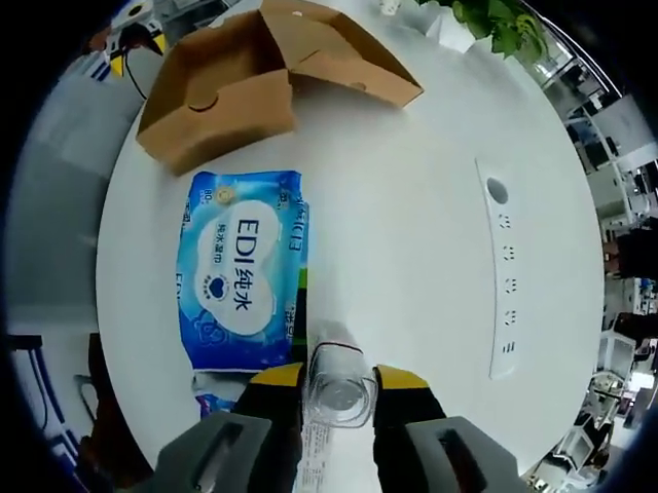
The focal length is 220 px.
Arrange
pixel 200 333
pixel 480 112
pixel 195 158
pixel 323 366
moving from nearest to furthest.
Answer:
1. pixel 323 366
2. pixel 200 333
3. pixel 195 158
4. pixel 480 112

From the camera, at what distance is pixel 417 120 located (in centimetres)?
22.6

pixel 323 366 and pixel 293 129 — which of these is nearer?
pixel 323 366

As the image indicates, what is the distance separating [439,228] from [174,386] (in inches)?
14.07

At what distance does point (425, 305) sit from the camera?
20.5 cm

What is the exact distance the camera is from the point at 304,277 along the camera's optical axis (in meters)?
0.195

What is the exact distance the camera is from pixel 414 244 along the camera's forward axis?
0.686 feet

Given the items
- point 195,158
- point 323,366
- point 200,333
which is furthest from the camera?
point 195,158

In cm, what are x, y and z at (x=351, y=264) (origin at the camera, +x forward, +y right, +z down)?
(20.2, 1.2, 0.0)

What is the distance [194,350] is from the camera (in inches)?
5.99

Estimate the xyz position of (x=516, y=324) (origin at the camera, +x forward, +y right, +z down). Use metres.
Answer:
(0.213, 0.243, 0.081)

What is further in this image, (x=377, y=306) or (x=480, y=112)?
(x=480, y=112)

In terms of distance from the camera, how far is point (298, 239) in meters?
0.166

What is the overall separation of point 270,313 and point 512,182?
14.35 inches

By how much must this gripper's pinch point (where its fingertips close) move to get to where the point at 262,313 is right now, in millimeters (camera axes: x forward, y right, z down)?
(33, -70, -16)

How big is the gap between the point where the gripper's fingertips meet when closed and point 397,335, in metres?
0.087

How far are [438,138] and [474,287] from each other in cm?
19.3

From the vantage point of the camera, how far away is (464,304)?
20.8 cm

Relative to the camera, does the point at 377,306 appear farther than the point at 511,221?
No

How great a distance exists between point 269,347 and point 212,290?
0.220ft

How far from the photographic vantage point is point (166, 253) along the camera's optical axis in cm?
18.7

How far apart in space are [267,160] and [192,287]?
148 millimetres

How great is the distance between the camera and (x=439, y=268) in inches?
8.24

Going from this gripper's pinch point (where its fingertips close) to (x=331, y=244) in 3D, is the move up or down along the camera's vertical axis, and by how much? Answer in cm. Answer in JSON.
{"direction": "up", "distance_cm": 7.3}

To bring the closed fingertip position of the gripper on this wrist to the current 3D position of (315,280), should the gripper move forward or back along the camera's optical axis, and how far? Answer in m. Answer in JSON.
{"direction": "forward", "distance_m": 0.070}

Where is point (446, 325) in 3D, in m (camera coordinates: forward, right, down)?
(0.205, 0.116, 0.065)

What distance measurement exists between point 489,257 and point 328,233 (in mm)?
194
